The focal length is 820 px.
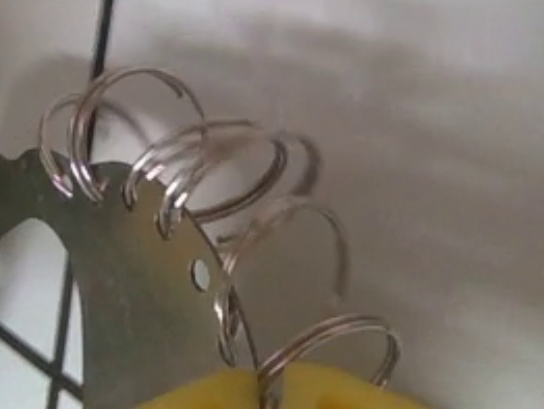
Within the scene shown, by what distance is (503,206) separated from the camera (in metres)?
0.110

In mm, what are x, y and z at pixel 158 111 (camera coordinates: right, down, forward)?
(-21, -17, 150)

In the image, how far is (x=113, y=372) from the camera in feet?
0.531

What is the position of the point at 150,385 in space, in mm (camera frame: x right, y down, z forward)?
(-22, 32, 153)

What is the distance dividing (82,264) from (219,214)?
39 mm

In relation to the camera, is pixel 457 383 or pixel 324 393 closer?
pixel 324 393

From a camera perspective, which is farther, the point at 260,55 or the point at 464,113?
the point at 260,55

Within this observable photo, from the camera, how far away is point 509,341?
0.366 feet

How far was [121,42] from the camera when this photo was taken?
0.506 feet

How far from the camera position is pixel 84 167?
0.158 m

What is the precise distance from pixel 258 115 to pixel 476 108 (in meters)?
0.039

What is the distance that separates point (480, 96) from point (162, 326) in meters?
0.070

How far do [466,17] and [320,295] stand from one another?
0.048m

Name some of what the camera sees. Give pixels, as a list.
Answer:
- band [133,300]

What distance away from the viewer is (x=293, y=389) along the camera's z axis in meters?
0.085

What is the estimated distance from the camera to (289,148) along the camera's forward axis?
13.1 cm

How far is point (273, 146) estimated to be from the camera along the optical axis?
0.436 feet

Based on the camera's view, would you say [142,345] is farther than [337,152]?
Yes
